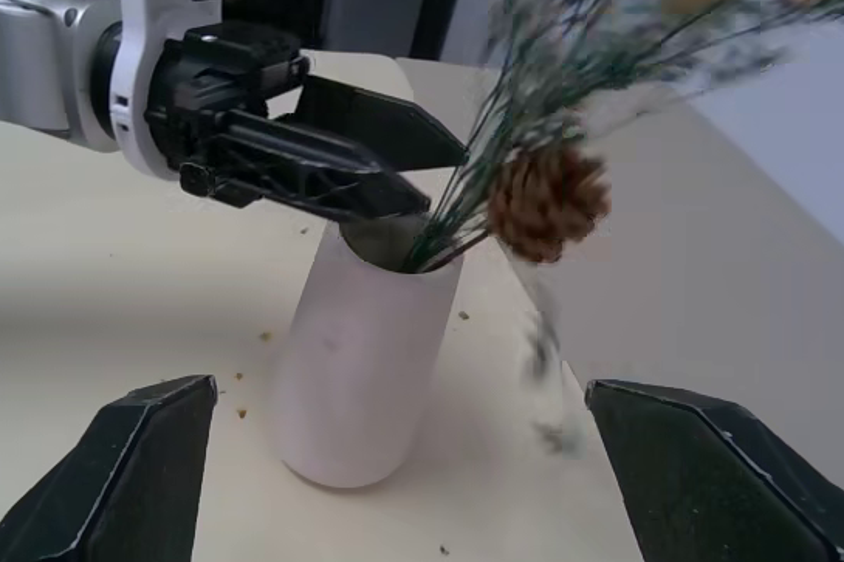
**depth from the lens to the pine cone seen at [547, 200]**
21.3 cm

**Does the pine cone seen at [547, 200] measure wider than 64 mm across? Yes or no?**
no

